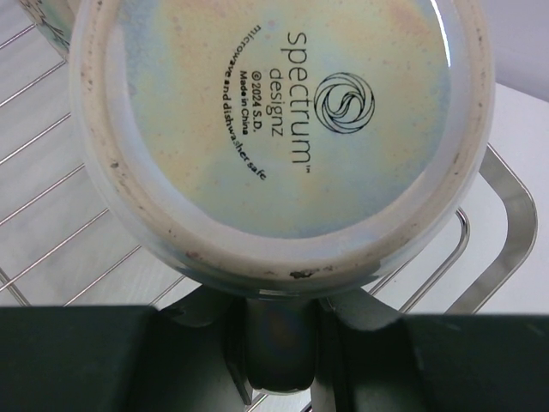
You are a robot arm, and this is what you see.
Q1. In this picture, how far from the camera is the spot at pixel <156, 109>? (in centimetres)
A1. 6.9 centimetres

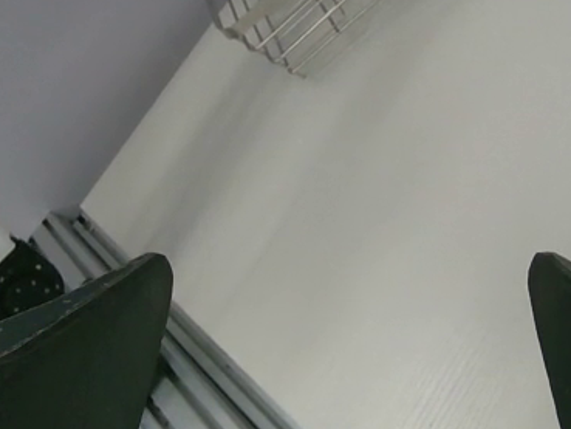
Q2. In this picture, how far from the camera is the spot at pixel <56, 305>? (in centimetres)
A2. 11.1 centimetres

